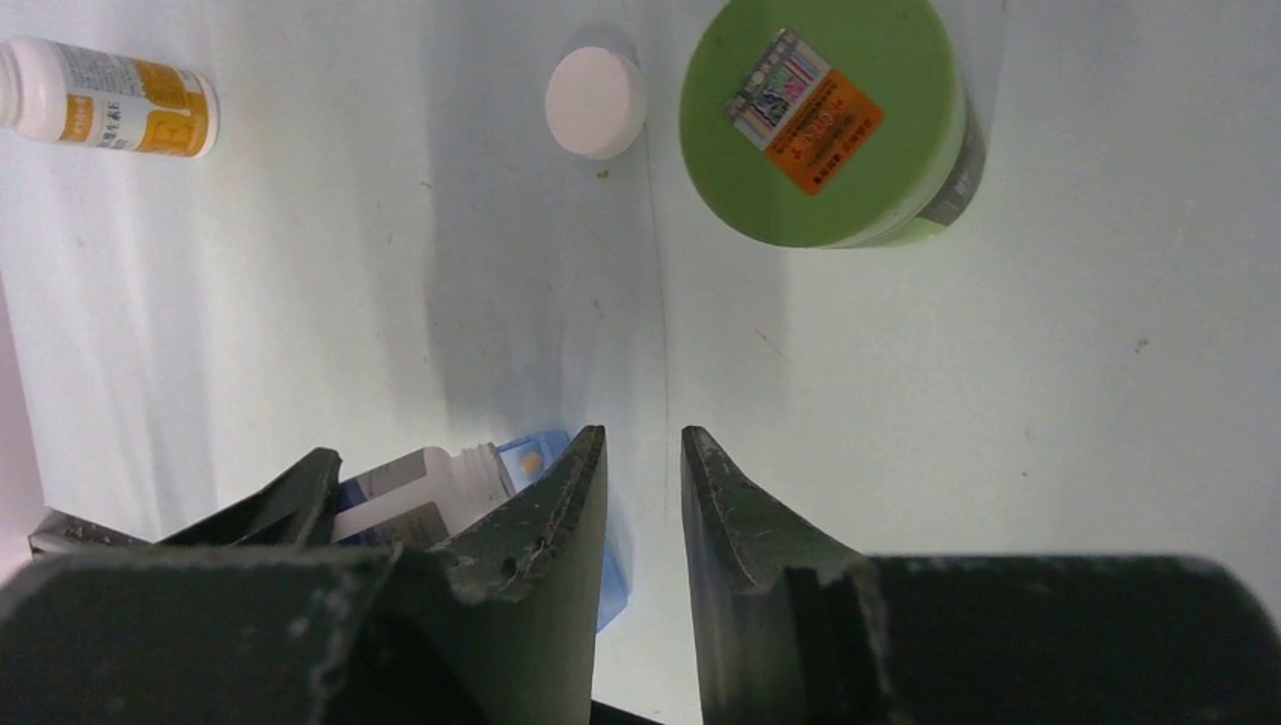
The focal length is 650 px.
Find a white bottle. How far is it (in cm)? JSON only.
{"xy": [95, 98], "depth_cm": 32.7}
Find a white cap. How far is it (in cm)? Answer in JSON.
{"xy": [598, 83], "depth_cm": 24.1}
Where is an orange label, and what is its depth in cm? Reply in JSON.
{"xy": [839, 117], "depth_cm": 11.0}
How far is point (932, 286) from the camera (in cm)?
20.4
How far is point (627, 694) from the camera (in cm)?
29.4
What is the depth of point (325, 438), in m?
0.38
